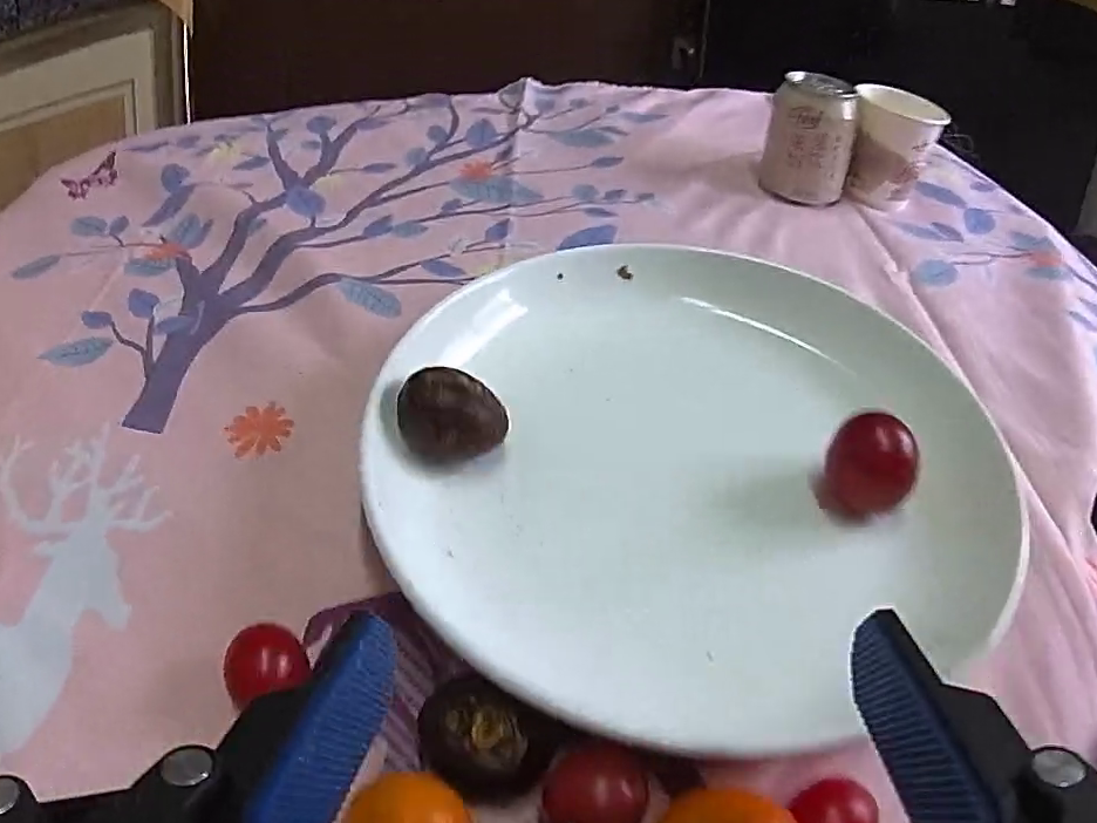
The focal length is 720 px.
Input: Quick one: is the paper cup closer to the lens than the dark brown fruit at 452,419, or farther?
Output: Farther
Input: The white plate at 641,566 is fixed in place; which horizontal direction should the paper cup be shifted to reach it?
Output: Left
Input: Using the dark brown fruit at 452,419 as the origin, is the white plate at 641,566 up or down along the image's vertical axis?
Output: Down
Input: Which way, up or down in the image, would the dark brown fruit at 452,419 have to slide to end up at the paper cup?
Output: Up
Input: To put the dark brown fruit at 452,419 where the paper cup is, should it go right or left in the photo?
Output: Right
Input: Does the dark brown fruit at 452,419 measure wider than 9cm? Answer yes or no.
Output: No
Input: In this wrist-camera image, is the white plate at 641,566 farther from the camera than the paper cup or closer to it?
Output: Closer
